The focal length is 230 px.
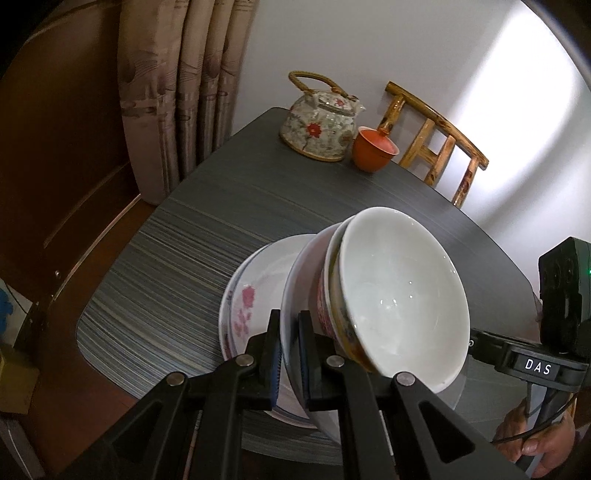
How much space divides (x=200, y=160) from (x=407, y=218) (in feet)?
2.802

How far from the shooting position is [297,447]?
150 millimetres

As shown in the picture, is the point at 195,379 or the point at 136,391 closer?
the point at 195,379

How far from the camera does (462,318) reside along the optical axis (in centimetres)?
11.8

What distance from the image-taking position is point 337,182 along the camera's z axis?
1.185 ft

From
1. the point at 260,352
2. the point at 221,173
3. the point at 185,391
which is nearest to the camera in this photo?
the point at 185,391

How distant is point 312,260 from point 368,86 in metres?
0.684

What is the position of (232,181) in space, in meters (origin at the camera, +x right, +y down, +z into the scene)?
(-0.080, -0.101, 0.292)

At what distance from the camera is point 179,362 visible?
0.538 feet

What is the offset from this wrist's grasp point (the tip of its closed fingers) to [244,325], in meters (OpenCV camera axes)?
(-0.036, 0.021, 0.038)

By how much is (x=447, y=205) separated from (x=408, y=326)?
52.1 centimetres

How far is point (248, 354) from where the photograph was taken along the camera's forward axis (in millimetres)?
83

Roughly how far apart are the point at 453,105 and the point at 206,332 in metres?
0.804

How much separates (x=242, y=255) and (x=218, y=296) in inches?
2.11

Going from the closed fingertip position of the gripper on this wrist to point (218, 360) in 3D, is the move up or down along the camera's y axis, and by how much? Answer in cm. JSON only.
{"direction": "down", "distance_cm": 5.8}

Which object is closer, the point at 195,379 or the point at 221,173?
the point at 195,379

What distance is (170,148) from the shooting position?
584 mm

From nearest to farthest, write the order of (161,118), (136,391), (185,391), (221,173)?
(185,391)
(136,391)
(221,173)
(161,118)

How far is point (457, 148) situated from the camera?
529 mm

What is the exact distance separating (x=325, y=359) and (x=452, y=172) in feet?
2.690

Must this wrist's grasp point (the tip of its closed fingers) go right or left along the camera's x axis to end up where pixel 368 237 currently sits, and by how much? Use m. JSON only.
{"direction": "right", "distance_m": 0.046}

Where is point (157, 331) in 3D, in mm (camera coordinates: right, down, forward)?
(-121, 70, 171)

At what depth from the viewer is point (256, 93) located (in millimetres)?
657

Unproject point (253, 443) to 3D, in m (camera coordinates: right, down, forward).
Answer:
(-0.033, 0.164, 0.144)

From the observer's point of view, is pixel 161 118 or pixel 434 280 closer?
pixel 434 280

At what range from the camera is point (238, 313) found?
16.7cm

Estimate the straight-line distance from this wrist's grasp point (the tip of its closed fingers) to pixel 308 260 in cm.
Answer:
3.7
